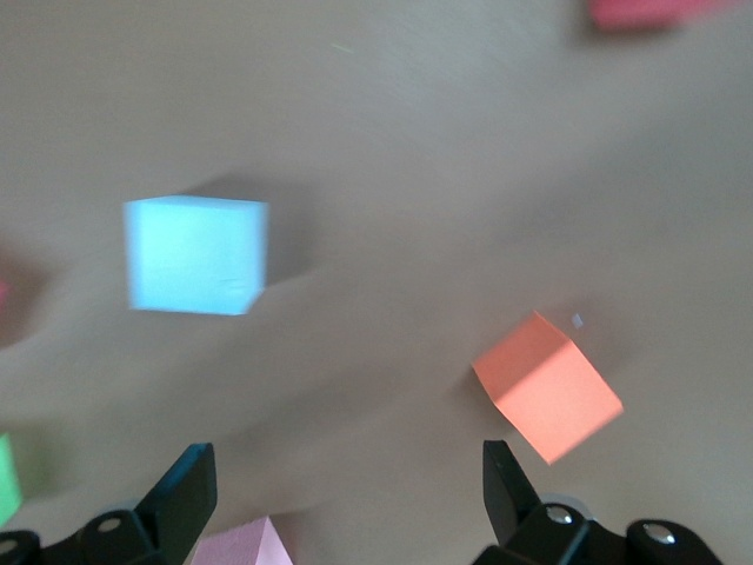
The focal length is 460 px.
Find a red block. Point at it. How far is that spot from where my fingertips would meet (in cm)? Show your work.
Where the fingertips would meet: pixel (349, 450), depth ≈ 16.4 cm
Red block: pixel (537, 377), depth ≈ 28.1 cm
Ahead = object depth - fingertip depth = 28.1 - 16.4 = 11.7 cm
Right of the fingertips ≈ 10.8 cm
Down from the fingertips ≈ -0.2 cm
Straight-line distance = √(ahead² + right² + down²) = √(11.7² + 10.8² + (-0.2)²) = 15.9 cm
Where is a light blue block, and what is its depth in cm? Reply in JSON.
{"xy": [197, 247], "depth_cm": 25.0}
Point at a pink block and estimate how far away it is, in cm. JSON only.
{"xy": [250, 544], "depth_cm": 34.7}
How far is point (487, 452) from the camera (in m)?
0.14
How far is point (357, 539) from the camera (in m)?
0.37
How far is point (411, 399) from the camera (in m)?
0.34
